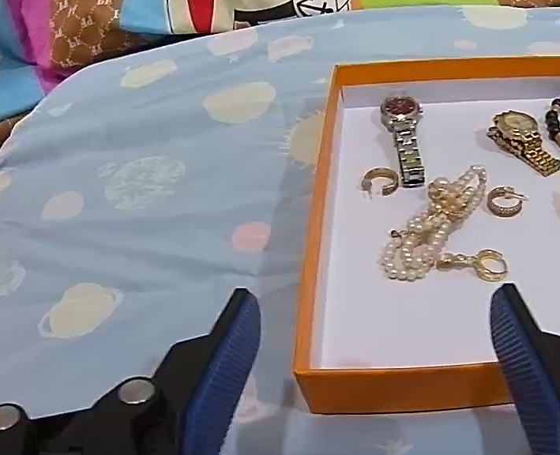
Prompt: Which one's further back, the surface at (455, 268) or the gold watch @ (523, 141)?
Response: gold watch @ (523, 141)

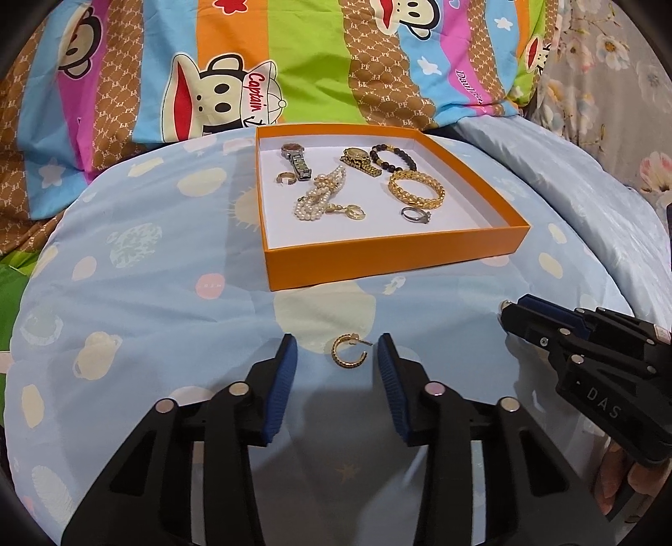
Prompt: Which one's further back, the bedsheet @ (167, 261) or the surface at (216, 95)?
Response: surface at (216, 95)

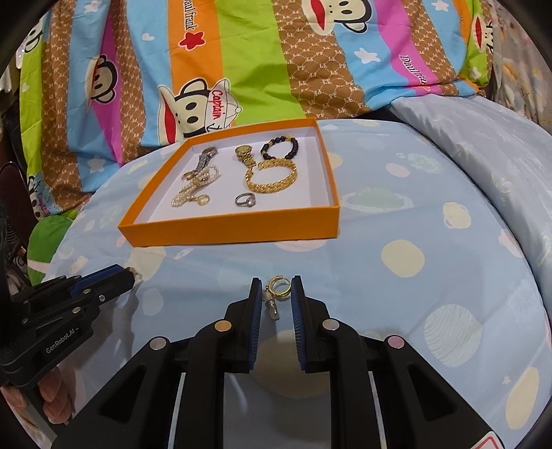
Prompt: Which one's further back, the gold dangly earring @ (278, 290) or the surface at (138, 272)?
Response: surface at (138, 272)

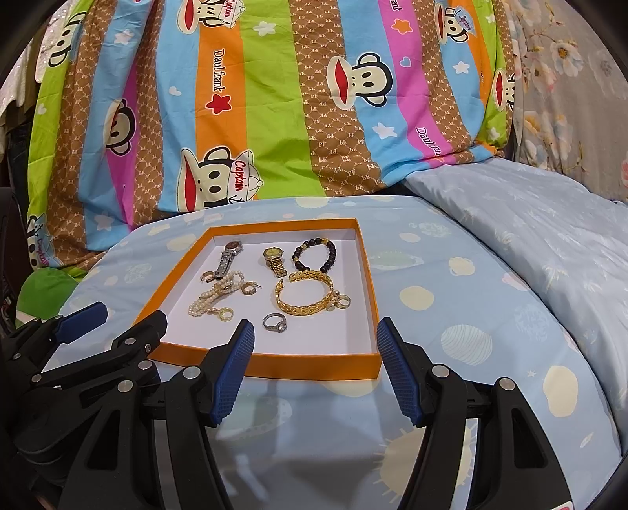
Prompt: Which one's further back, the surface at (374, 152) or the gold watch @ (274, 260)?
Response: surface at (374, 152)

